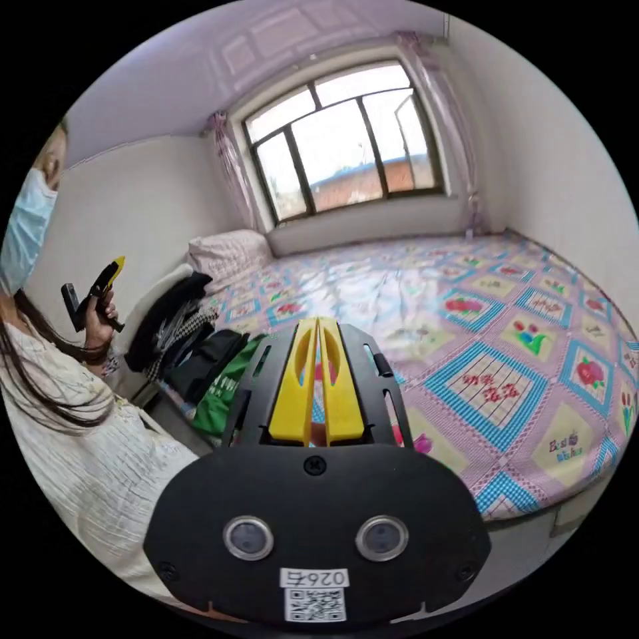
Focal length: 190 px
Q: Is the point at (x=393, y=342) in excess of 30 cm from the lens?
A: Yes.
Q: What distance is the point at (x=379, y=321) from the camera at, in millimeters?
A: Depth: 601 mm.
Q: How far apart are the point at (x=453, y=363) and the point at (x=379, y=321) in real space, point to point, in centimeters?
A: 27.9 cm or so.
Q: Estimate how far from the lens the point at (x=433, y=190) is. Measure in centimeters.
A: Estimated at 139.3 cm.
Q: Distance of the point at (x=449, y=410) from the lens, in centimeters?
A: It's roughly 28.8 cm from the lens.
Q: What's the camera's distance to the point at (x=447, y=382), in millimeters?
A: It's 340 mm away.
